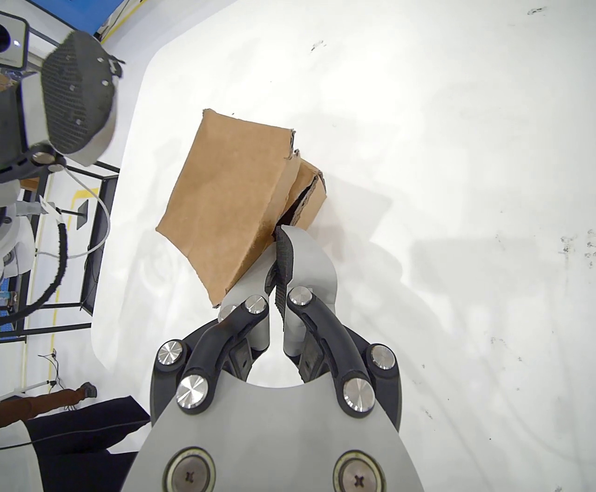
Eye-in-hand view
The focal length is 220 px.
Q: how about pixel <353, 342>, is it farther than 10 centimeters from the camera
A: Nope.
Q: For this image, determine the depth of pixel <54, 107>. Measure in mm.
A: 92 millimeters.
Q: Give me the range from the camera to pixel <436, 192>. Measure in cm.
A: 14.8 centimeters.
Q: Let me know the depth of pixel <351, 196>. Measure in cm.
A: 17.9 centimeters.
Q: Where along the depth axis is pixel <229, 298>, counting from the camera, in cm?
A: 9.0 centimeters.
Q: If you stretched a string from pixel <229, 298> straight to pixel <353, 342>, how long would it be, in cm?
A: 5.0 centimeters.
